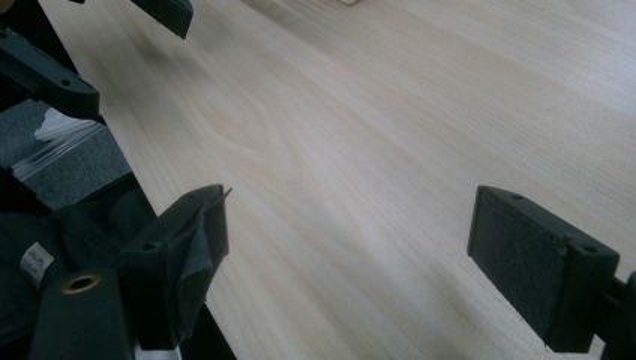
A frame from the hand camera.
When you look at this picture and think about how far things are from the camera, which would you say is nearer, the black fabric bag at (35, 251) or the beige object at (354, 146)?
The beige object
